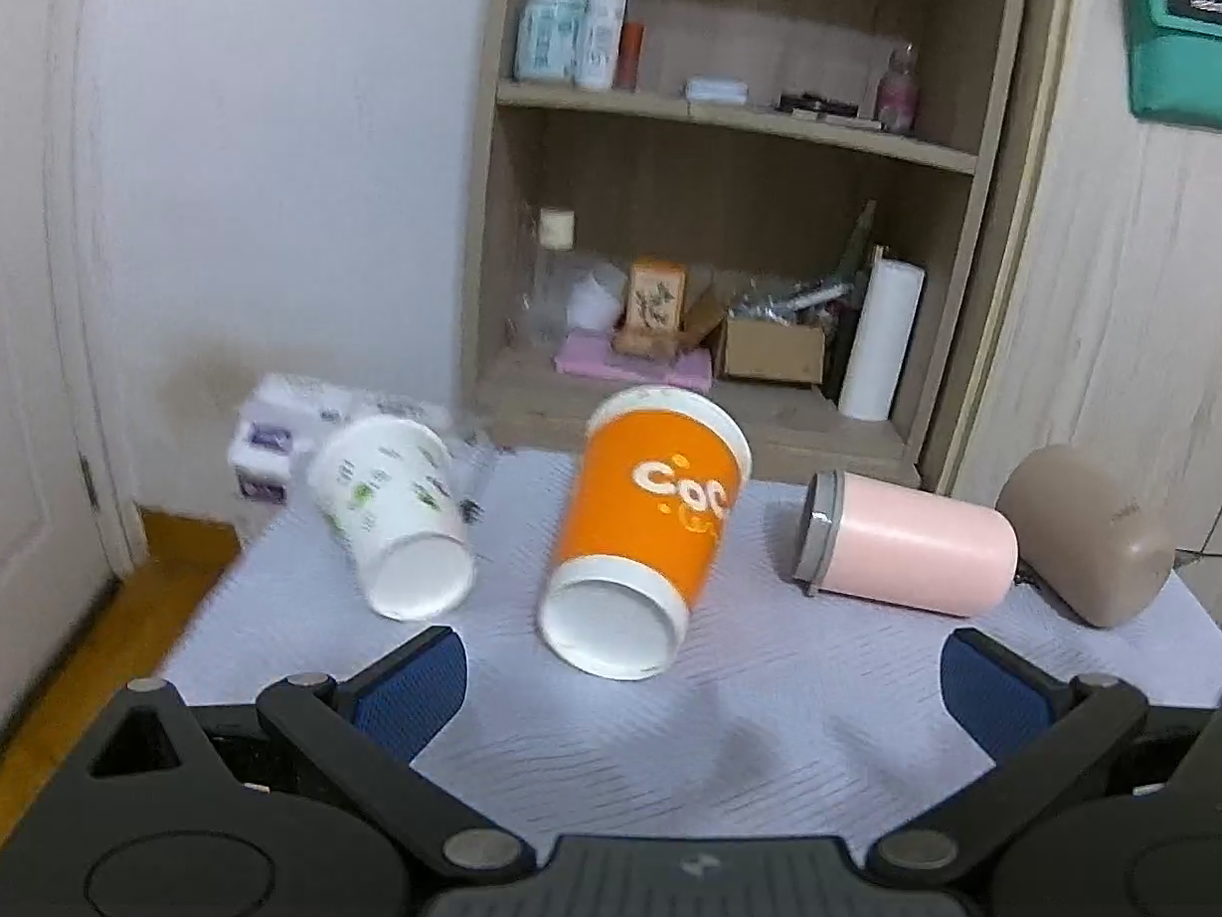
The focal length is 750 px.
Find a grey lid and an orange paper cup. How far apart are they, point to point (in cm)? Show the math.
Grey lid: at (822, 530), depth ≈ 36.2 cm
Orange paper cup: at (646, 525), depth ≈ 30.7 cm
Offset in the image plane ≈ 8.3 cm
Depth offset = 36.2 − 30.7 = 5.5 cm
Distance = √(offset in the image plane² + depth offset²) = √(8.3² + 5.5²) = 10.0 cm
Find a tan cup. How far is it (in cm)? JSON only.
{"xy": [1088, 532], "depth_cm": 38.0}
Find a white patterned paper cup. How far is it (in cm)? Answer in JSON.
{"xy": [394, 514], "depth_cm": 30.0}
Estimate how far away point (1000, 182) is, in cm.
63.2
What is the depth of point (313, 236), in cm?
98.9
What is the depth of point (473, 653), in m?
0.305
